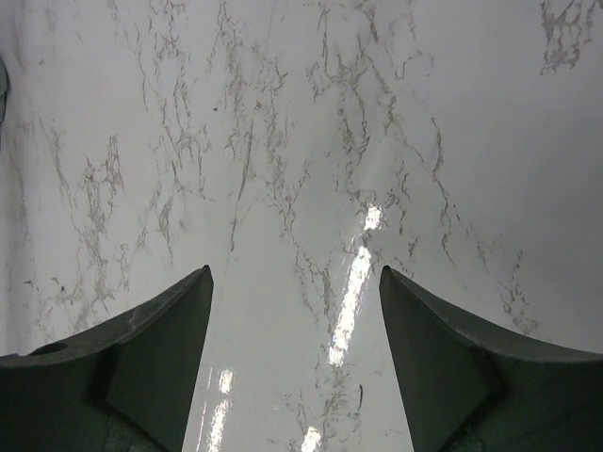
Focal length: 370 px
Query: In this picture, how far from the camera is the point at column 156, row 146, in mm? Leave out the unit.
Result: 287
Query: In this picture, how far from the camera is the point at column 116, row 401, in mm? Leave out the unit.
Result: 73
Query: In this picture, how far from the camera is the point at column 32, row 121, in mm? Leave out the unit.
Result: 398
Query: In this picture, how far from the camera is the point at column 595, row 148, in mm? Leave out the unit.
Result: 143
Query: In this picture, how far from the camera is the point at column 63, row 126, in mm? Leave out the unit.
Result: 363
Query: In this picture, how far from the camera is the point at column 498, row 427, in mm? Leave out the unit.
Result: 64
